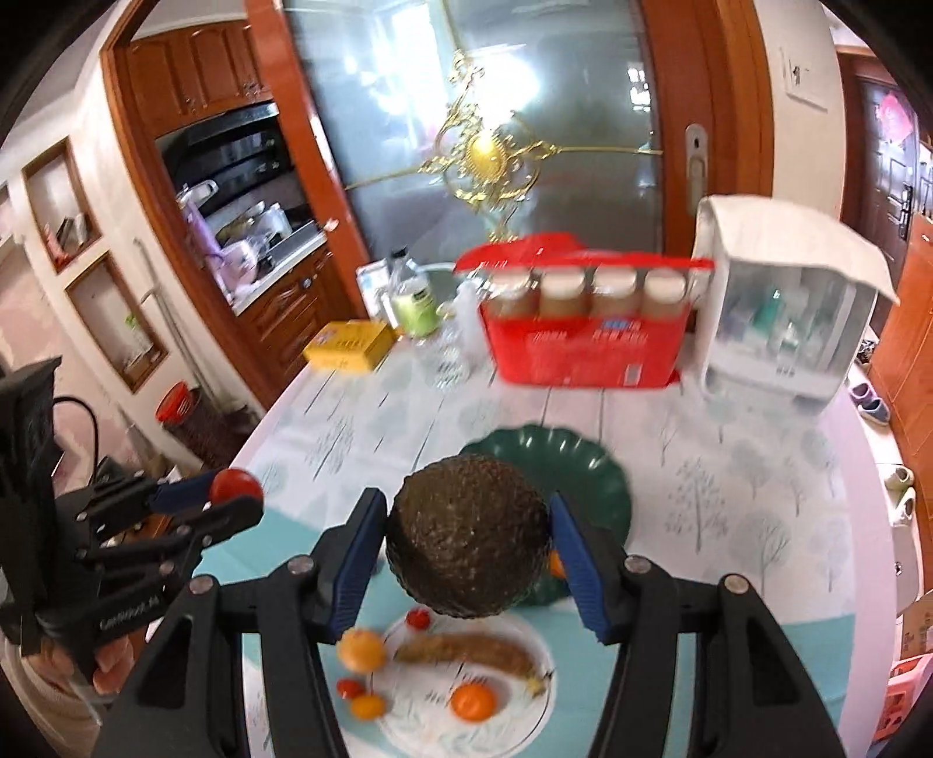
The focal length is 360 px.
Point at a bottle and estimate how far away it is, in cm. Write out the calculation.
Position in the image: (409, 288)
Edge pixels: (390, 300), (430, 287)
Size in pixels = √((430 − 390)² + (300 − 287)²) = 42 px
Actual size ≈ 7.7 cm
Distance from the camera = focal length × actual size ÷ size in pixels = 360 × 7.7 ÷ 42 = 66.0 cm
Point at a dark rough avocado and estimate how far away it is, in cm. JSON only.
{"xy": [467, 538], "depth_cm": 10.2}
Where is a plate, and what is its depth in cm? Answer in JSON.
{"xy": [419, 685], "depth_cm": 28.8}
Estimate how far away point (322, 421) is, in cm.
61.1
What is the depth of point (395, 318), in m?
0.708
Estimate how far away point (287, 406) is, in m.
0.668
